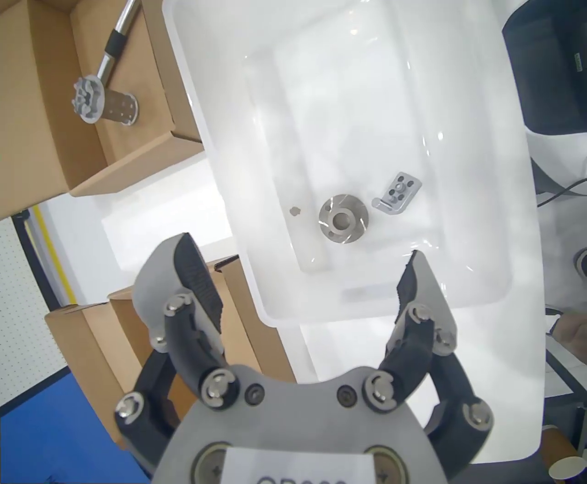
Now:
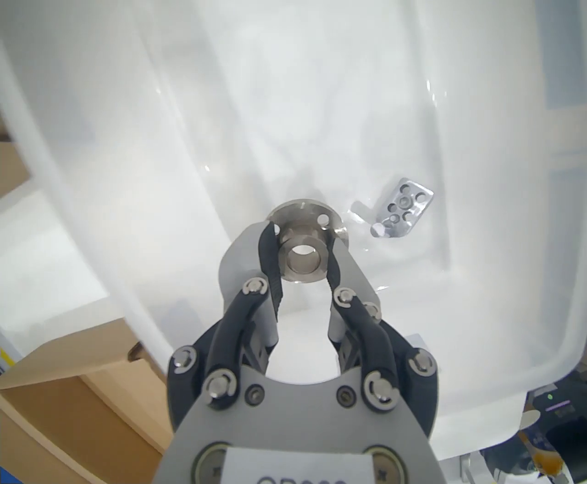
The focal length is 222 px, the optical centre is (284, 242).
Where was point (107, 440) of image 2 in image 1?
hidden
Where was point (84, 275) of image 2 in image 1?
[187, 230]
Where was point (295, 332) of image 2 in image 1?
[318, 287]
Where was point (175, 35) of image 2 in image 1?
[261, 88]
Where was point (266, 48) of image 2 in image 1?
[311, 94]
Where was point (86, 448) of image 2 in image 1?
hidden
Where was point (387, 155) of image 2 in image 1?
[387, 155]
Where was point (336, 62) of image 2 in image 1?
[353, 99]
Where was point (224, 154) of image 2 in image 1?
[282, 155]
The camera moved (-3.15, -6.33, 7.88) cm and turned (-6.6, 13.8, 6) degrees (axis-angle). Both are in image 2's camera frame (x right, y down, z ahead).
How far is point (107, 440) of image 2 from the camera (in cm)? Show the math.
Same point in image 1: hidden, so can't triangulate
Estimated depth ≈ 24.9 cm
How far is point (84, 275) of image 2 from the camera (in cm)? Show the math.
Same point in image 1: (187, 230)
Lens distortion: too large to triangulate
Estimated depth ≈ 19.2 cm
